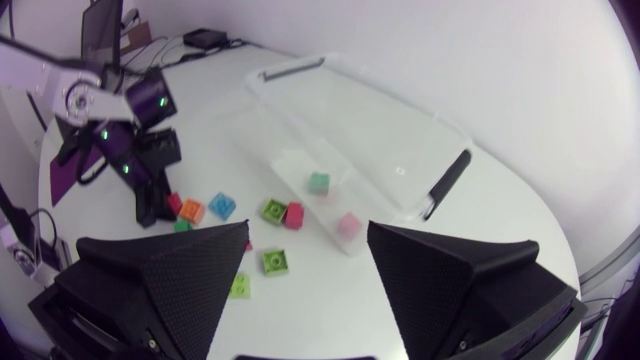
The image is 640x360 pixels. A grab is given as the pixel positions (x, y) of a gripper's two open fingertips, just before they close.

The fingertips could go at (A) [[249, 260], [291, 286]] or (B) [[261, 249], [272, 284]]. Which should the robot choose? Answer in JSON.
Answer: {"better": "B", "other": "slips"}

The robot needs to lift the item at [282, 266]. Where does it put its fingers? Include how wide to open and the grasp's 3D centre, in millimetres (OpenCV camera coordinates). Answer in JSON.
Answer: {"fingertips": [[257, 267], [294, 261]], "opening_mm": 54, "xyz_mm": [-49, 136, 298]}

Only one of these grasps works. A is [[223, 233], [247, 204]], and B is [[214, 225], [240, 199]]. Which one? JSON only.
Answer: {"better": "B", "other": "misses"}

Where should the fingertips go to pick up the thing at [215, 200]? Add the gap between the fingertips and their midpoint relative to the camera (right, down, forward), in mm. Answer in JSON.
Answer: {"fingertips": [[214, 223], [237, 198]], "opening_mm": 58, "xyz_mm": [-136, 68, 346]}

